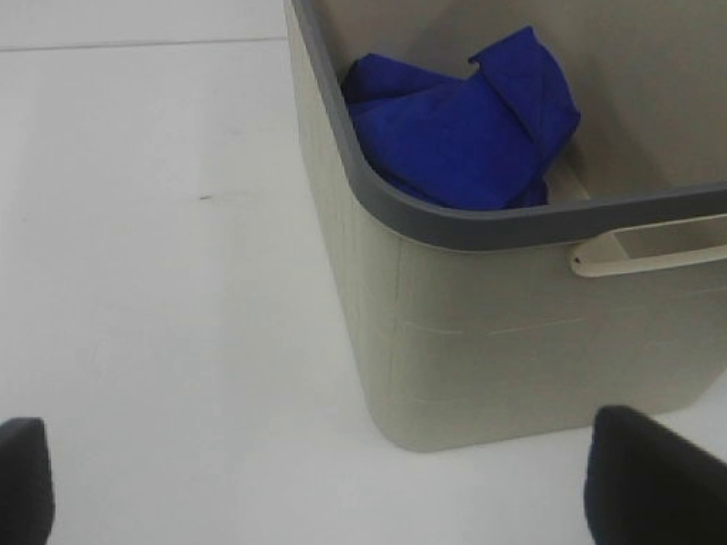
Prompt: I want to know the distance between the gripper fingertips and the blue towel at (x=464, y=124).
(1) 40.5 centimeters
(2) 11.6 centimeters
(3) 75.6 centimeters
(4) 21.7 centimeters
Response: (1) 40.5 centimeters

